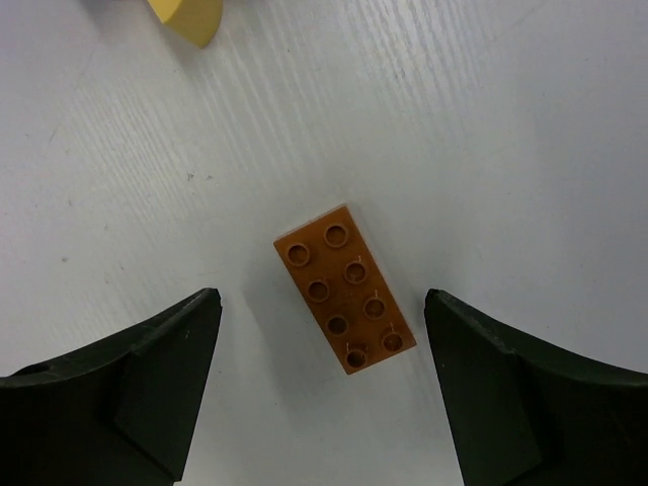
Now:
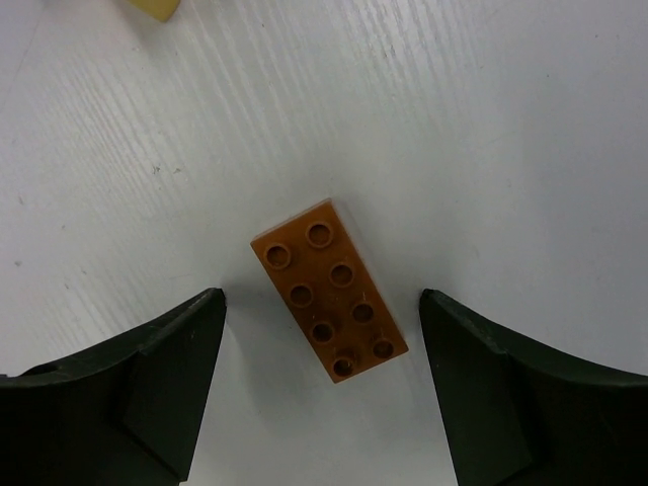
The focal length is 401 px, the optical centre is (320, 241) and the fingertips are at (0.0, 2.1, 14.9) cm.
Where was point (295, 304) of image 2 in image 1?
[312, 299]
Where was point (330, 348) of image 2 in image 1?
[344, 341]
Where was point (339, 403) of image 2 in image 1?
[352, 394]
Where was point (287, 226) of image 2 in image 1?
[307, 227]
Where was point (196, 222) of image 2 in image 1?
[225, 223]
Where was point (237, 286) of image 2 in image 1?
[259, 282]
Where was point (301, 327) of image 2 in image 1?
[317, 321]
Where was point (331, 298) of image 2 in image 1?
[346, 294]
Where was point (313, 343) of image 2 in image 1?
[328, 336]
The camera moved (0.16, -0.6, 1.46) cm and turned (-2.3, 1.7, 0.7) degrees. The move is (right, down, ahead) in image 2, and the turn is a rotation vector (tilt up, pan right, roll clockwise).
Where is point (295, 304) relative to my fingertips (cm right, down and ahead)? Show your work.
In image 1: (312, 299)
Lens distortion: small
Without the rotation = (312, 299) rotated by (2.3, -1.7, -0.7) degrees = (301, 283)
Disparity in y = 283 - 304 = -21 px
Pixels from centre = 283 - 241 = 42 px
Depth = (focal length × move down - pixels from centre × move ahead) / disparity = (401 × (-0.6) - 42 × 1.46) / (-21) = (-240.6 - 61.32) / (-21) = -301.92 / (-21) = 14.4 cm
Right of the camera = (x - centre x) × depth / focal length = (295 - 320) × 14.4 / 401 = -0.9 cm
Down from the camera = (y - centre y) × depth / focal length = (304 - 241) × 14.4 / 401 = 2.3 cm
Offset = (right, down, depth) - fingertips = (-0.9, 2.3, 14.4) - (0.0, 2.1, 14.9) = (-0.9, 0.2, -0.5) cm
Between the fingers? yes
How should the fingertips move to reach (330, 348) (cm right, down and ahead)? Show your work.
In image 1: (344, 341)
Lens distortion: small
Without the rotation = (344, 341) rotated by (2.3, -1.7, -0.7) degrees = (333, 324)
Disparity in y = 324 - 348 = -24 px
Pixels from centre = 324 - 241 = 83 px
Depth = (focal length × move down - pixels from centre × move ahead) / disparity = (401 × (-0.6) - 83 × 1.46) / (-24) = (-240.6 - 121.18) / (-24) = -361.78 / (-24) = 15.1 cm
Right of the camera = (x - centre x) × depth / focal length = (330 - 320) × 15.1 / 401 = 0.4 cm
Down from the camera = (y - centre y) × depth / focal length = (348 - 241) × 15.1 / 401 = 4.0 cm
Offset = (right, down, depth) - fingertips = (0.4, 4.0, 15.1) - (0.0, 2.1, 14.9) = (0.4, 1.9, 0.2) cm
Between the fingers? maybe
